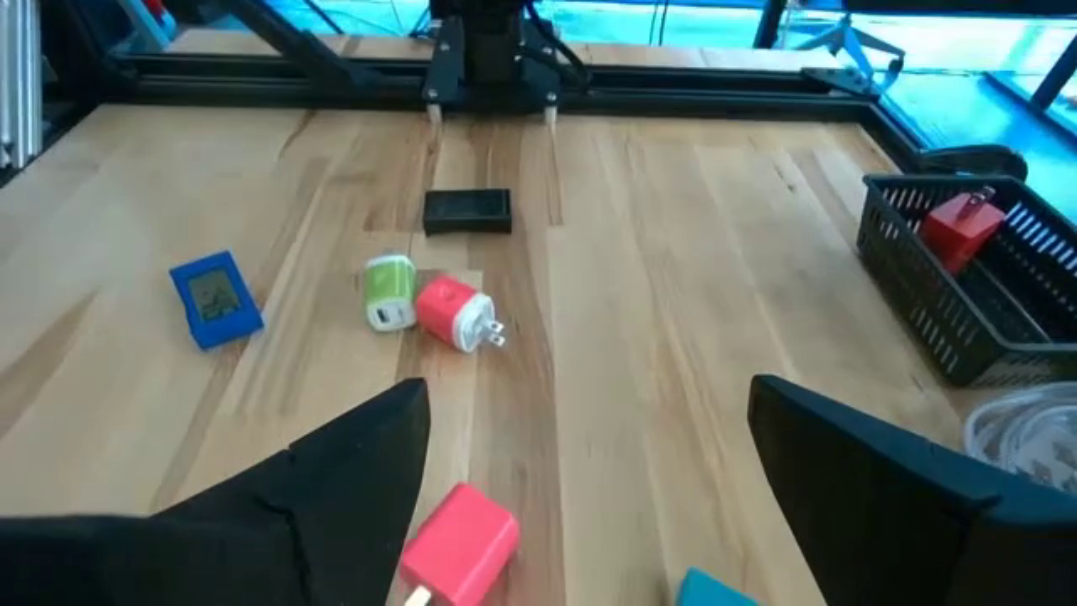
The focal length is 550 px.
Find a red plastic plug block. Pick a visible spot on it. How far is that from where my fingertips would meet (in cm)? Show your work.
Where the fingertips would meet: pixel (602, 395), depth ≈ 10.9 cm
Red plastic plug block: pixel (960, 226), depth ≈ 32.8 cm
Forward = object depth − fingertip depth = 32.8 − 10.9 = 21.9 cm
Right of the fingertips ≈ 23.9 cm
Down from the fingertips ≈ -6.5 cm
Total distance = √(forward² + right² + down²) = √(21.9² + 23.9² + (-6.5)²) = 33.1 cm
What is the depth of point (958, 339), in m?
0.30
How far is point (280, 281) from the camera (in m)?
0.34
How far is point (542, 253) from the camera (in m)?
0.38
